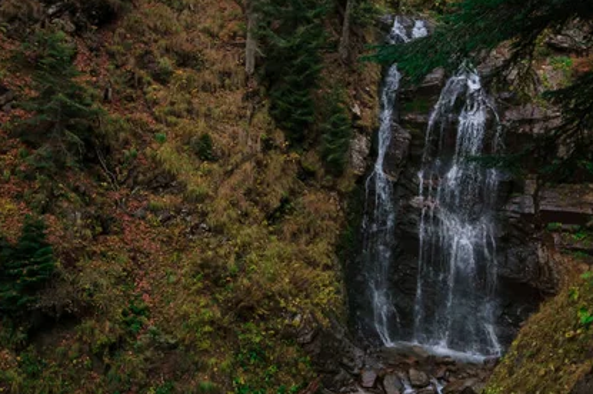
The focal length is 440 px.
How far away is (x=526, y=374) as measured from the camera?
18.2 feet

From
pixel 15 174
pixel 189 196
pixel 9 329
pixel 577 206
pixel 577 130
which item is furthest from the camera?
pixel 577 206

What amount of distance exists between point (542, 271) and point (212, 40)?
15276mm

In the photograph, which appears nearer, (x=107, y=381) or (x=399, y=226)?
(x=107, y=381)

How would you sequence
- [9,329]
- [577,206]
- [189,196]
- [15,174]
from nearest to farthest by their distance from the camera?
[9,329] → [15,174] → [189,196] → [577,206]

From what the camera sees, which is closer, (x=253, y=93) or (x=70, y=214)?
(x=70, y=214)

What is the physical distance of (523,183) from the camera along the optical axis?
667 inches

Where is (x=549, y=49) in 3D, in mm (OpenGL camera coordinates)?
(11880, 6932, -20373)

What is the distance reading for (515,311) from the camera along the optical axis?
16.2 metres

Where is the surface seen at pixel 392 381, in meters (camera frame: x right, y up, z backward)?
(2.71, -5.23, -12.27)

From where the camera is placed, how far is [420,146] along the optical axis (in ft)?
60.3

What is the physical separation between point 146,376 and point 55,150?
234 inches

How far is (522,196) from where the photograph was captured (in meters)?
16.8

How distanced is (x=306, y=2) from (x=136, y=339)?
13985 mm

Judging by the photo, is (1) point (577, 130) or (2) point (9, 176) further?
(2) point (9, 176)

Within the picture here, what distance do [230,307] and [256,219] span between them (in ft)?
10.4

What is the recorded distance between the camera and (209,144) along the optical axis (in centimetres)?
1434

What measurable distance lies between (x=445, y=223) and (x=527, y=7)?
44.8ft

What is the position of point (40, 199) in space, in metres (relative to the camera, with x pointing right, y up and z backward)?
(-5.88, -0.05, -10.30)

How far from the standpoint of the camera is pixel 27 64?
1239 centimetres

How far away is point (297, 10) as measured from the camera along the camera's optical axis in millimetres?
16741

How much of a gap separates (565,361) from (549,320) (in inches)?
38.6

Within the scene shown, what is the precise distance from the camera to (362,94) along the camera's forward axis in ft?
62.0
